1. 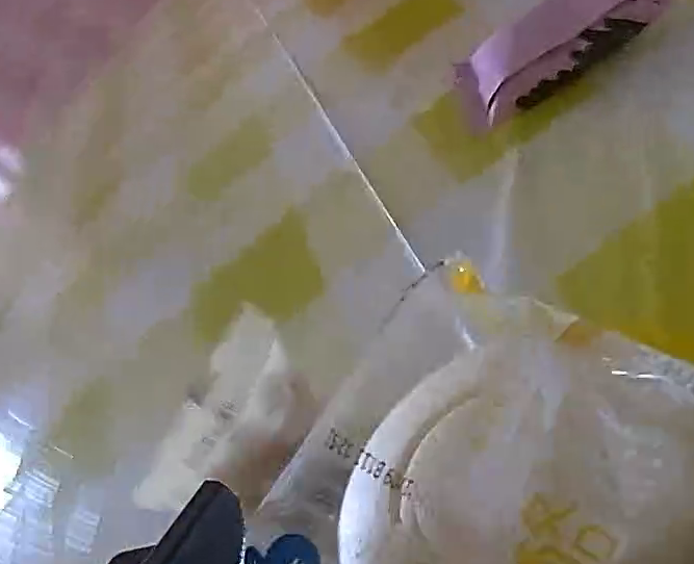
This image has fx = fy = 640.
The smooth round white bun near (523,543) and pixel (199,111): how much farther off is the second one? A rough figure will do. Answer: The distance from the camera to pixel (199,111) exceeds that to the smooth round white bun near (523,543) by 32 centimeters.
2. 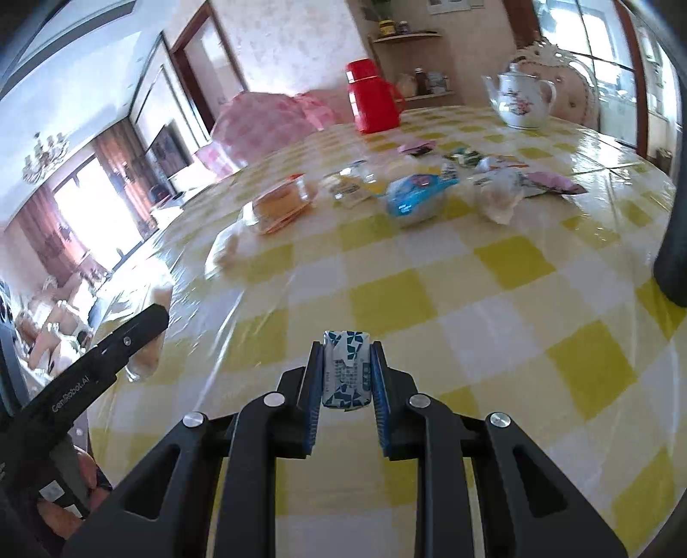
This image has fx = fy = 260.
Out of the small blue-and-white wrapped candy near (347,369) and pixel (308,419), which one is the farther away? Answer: In terms of distance to the camera, between the small blue-and-white wrapped candy near (347,369) and pixel (308,419) the larger belongs to the small blue-and-white wrapped candy near (347,369).
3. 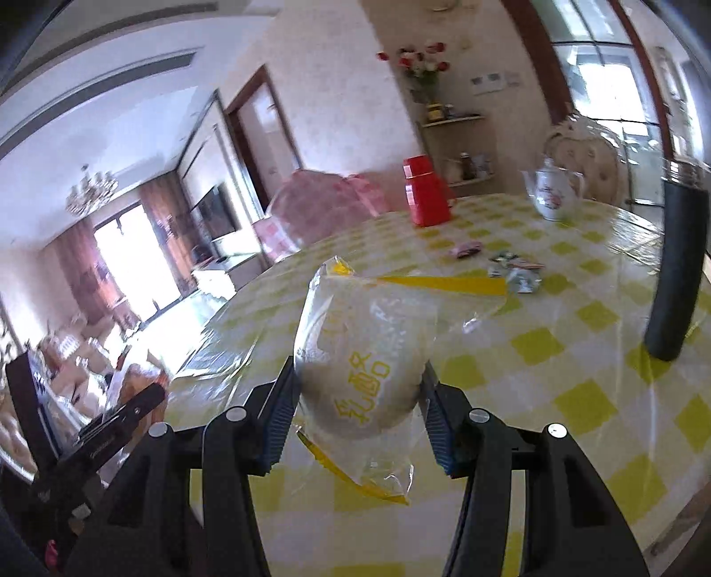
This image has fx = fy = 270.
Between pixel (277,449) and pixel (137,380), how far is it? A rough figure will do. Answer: Taking depth into account, pixel (137,380) and pixel (277,449) are 20 centimeters apart.
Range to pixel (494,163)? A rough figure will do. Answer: The camera sees pixel (494,163) at a depth of 136 centimeters.
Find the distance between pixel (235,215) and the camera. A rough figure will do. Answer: The distance from the camera to pixel (235,215) is 327 centimeters.
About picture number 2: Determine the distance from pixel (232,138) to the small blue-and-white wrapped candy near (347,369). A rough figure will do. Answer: The estimated distance from the small blue-and-white wrapped candy near (347,369) to pixel (232,138) is 142 centimeters.
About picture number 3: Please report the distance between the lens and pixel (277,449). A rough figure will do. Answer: From the lens, pixel (277,449) is about 7 centimeters away.
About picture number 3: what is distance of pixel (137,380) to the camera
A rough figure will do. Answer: Judging by eye, pixel (137,380) is 18 centimeters from the camera.
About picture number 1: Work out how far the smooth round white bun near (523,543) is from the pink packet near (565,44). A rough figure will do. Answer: The smooth round white bun near (523,543) and the pink packet near (565,44) are 17 centimeters apart.
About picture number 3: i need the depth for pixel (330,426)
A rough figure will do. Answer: From the lens, pixel (330,426) is about 10 centimeters away.
